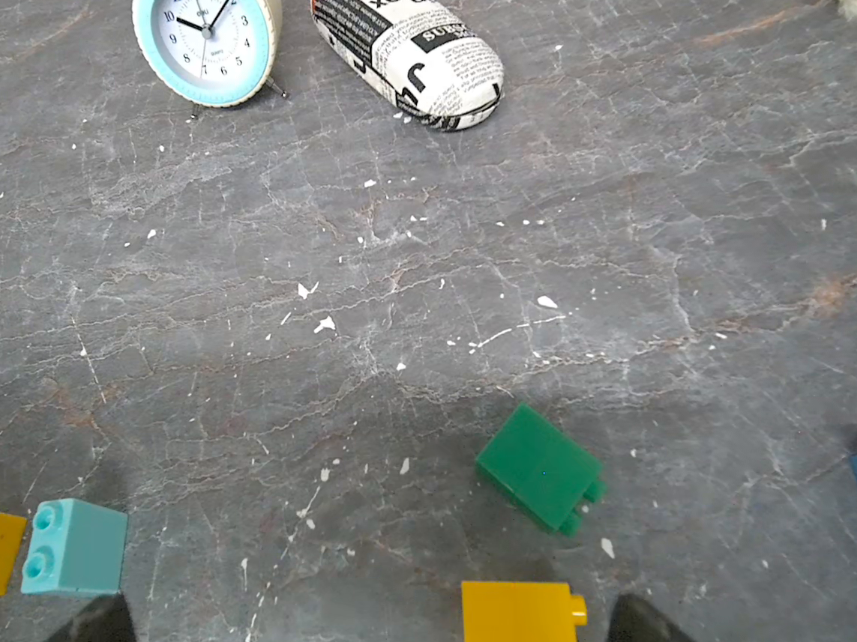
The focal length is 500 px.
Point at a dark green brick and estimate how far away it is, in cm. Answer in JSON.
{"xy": [534, 464], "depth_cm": 20.1}
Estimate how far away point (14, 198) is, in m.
0.35
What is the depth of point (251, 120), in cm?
33.9
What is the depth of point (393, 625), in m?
0.20
